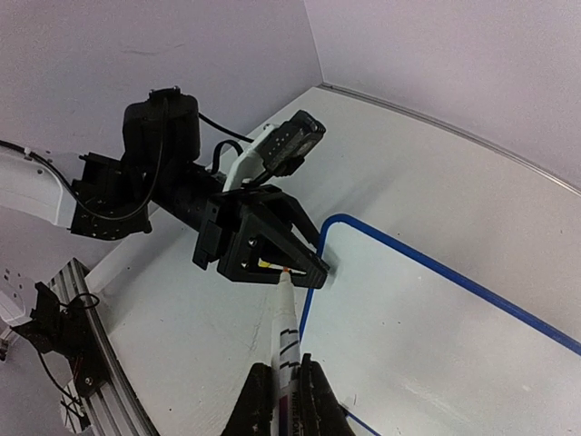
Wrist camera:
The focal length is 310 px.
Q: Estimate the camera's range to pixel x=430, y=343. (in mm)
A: Roughly 202 mm
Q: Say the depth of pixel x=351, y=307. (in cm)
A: Roughly 24.9 cm
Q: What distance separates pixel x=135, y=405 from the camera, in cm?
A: Roughly 36.5 cm
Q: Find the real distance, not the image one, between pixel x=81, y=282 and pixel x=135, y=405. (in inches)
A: Roughly 11.5 in
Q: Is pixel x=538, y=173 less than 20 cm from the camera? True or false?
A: False
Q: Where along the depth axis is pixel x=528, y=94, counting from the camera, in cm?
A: Roughly 37.9 cm
